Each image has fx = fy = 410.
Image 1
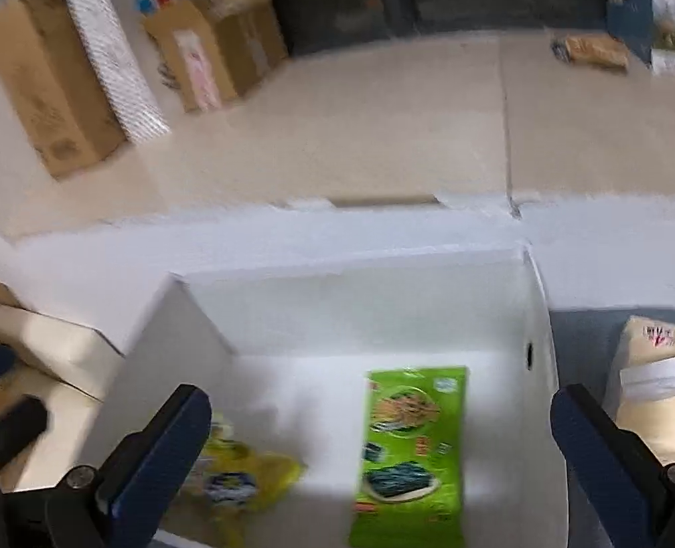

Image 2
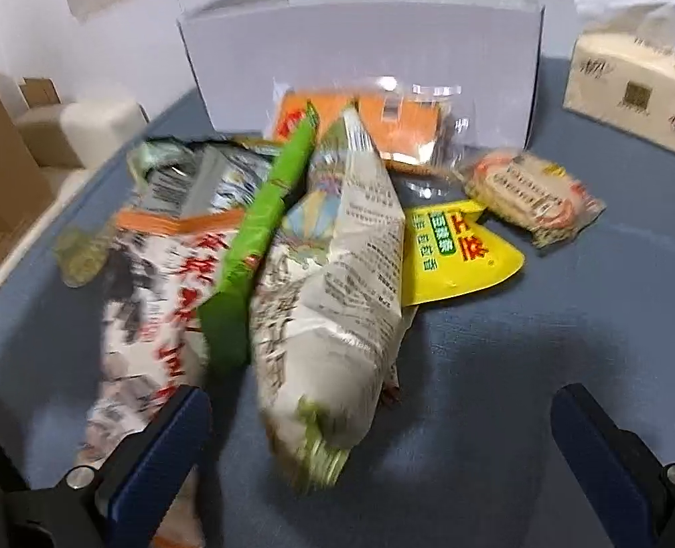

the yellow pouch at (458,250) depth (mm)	203
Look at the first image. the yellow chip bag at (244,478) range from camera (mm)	275
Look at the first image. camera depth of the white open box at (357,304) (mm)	309
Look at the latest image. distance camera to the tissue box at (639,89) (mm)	254
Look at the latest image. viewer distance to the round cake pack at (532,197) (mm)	218
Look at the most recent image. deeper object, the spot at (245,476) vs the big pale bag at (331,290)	spot at (245,476)
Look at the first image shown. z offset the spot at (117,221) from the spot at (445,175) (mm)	140
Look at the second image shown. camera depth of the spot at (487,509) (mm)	149
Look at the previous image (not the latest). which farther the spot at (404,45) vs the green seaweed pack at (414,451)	spot at (404,45)
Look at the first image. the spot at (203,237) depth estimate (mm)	408
